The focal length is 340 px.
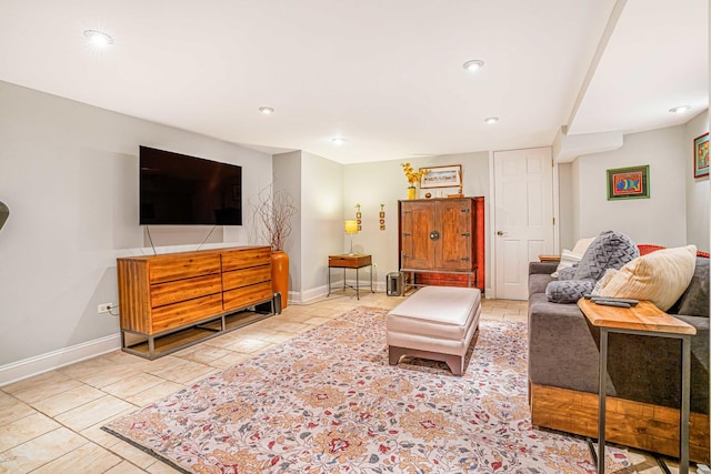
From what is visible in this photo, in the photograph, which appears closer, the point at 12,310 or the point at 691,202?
the point at 12,310

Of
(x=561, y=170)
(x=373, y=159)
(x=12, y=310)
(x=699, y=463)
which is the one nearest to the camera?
(x=699, y=463)

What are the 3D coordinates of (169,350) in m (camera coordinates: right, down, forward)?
(-1.73, 1.06, 3.18)

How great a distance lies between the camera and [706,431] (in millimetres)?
1511

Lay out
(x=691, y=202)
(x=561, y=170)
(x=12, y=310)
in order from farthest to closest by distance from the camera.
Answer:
1. (x=561, y=170)
2. (x=691, y=202)
3. (x=12, y=310)

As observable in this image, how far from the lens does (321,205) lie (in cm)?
560

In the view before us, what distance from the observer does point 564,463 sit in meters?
1.61

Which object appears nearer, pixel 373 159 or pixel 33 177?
pixel 33 177

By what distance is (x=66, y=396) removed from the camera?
7.75 ft

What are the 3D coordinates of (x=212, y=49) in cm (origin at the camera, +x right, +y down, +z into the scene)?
(-92, -121, 220)

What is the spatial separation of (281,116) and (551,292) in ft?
9.52

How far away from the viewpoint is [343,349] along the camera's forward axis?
317cm

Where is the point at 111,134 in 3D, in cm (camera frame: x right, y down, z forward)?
(-234, -98, 327)

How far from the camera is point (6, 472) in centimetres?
162

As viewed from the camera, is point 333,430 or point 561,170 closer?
point 333,430

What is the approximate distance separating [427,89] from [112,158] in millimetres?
3010

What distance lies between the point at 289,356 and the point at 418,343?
115 centimetres

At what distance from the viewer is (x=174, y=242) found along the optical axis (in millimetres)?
3846

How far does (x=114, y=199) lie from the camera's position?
10.9 feet

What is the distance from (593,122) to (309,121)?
2.92 m

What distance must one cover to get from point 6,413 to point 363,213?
192 inches

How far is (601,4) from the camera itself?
69.9 inches

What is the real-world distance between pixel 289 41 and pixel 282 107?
1170mm
